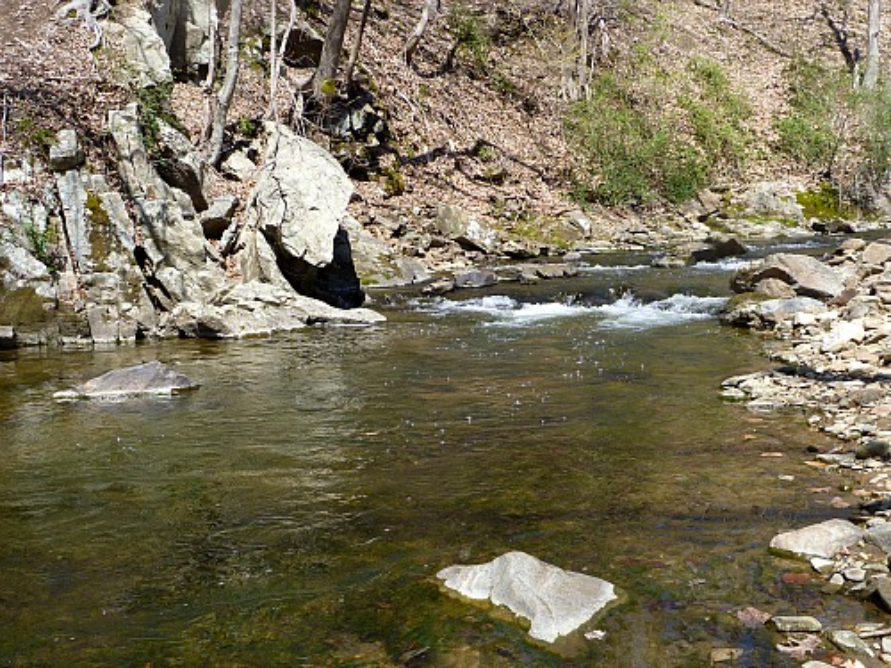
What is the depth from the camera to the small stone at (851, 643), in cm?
390.5
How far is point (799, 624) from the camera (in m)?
4.12
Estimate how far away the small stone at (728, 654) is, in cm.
392.6
